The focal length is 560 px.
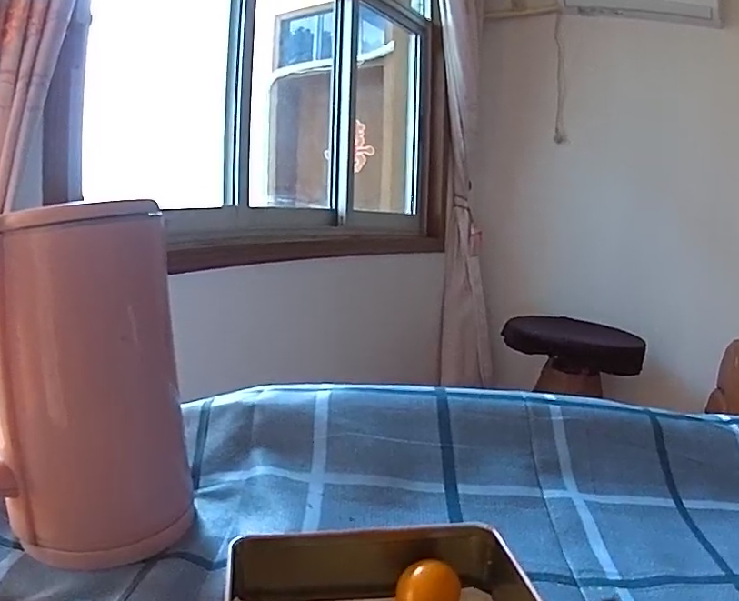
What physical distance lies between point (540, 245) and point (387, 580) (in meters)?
2.496

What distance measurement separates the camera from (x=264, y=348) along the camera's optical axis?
61.75 inches

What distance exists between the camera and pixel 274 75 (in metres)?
1.656

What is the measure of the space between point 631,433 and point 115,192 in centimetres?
118.5

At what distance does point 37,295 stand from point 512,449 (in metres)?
0.376

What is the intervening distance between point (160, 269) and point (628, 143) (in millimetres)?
2530

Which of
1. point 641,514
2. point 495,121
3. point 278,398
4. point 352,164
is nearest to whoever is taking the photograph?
point 641,514

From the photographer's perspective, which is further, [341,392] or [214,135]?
[214,135]

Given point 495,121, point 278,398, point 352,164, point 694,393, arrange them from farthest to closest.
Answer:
point 495,121
point 694,393
point 352,164
point 278,398

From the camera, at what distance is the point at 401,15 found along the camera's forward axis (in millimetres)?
2162

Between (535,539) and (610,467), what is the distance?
0.411 feet

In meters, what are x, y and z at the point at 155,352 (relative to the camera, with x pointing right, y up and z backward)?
(-0.140, -0.030, -0.346)

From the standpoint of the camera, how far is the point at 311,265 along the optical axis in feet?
5.699

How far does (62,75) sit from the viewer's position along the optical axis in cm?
94.5

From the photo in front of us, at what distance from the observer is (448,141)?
246.1 cm

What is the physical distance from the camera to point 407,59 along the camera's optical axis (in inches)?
92.47

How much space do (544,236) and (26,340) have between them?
255.3cm

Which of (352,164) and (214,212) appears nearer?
(214,212)

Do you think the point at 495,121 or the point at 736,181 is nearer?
the point at 736,181

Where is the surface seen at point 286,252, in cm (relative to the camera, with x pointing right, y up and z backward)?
(-23.8, 14.5, -161.7)

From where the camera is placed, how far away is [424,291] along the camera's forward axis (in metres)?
2.435

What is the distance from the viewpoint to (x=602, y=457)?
0.444 metres

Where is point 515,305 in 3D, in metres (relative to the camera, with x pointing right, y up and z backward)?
(0.713, -0.003, -2.673)
